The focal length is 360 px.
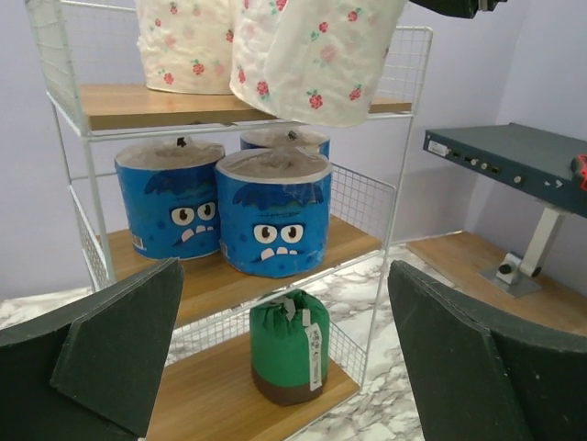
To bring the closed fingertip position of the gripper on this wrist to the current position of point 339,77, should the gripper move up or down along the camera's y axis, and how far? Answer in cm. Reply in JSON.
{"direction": "up", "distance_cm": 11.3}

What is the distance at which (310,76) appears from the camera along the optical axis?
22.6 centimetres

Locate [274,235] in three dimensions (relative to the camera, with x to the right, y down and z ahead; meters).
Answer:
(-0.019, 0.010, 0.331)

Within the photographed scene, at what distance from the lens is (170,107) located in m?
0.241

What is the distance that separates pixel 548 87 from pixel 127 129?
0.921 m

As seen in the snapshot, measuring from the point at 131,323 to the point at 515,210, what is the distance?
1010mm

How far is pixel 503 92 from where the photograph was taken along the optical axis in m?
0.894

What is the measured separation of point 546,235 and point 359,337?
430 millimetres

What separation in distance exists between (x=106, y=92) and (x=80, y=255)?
50.8 centimetres

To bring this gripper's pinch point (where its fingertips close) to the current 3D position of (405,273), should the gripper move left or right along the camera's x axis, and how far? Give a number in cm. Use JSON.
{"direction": "right", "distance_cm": 4.4}

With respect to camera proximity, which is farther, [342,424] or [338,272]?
[338,272]

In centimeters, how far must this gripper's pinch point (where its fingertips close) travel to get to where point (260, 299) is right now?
20.1

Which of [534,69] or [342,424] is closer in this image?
[342,424]

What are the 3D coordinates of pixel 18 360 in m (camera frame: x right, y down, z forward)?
(-0.049, 0.024, 0.062)

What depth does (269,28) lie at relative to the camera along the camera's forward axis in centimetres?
22.0

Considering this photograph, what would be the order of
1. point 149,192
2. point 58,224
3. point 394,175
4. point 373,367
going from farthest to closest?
1. point 394,175
2. point 58,224
3. point 373,367
4. point 149,192

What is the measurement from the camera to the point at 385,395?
535 millimetres

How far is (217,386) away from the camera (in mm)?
515

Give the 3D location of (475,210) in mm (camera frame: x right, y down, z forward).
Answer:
(511, -40, 1017)

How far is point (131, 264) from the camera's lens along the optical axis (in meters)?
0.362

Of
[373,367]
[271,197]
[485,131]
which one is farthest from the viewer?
[485,131]

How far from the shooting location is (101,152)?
61.9 cm

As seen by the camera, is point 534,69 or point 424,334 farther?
point 534,69

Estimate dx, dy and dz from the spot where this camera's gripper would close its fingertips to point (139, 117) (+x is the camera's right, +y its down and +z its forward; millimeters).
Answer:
(-86, -82, 62)

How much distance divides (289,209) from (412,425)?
14.90 inches

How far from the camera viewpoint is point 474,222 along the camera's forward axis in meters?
1.024

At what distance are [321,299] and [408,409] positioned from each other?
0.880ft
